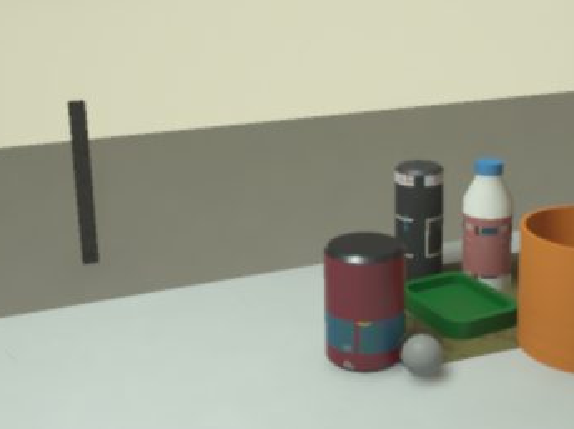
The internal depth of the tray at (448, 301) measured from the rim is 11 mm.
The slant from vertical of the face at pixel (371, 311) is 0 degrees.
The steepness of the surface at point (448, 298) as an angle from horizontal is 1 degree.
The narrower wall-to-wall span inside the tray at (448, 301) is 70 mm.
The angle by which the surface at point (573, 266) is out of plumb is 1 degree.
